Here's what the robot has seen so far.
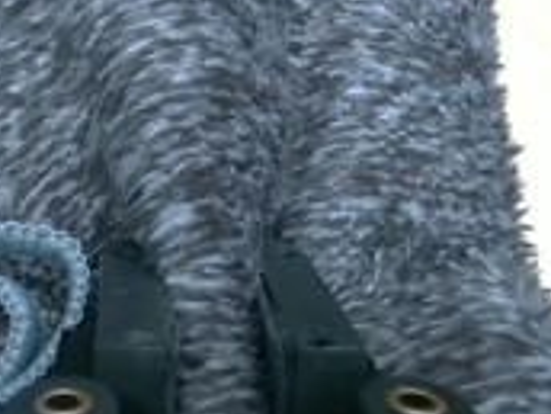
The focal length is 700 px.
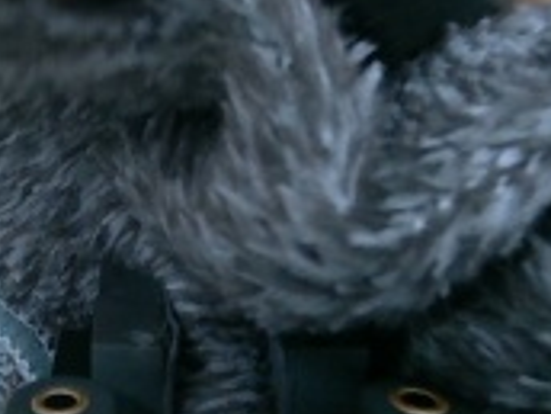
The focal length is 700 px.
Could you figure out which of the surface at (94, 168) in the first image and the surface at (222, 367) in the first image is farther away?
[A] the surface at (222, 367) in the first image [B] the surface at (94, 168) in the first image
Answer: B
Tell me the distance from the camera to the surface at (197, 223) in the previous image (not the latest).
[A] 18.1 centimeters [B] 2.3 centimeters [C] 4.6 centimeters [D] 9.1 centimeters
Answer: D
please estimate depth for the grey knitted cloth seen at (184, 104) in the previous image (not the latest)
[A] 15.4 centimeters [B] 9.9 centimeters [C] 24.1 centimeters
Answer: B
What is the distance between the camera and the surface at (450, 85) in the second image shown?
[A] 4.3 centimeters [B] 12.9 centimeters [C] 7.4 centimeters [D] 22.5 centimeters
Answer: C
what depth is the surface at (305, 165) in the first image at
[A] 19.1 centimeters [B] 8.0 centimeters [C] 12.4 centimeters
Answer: C
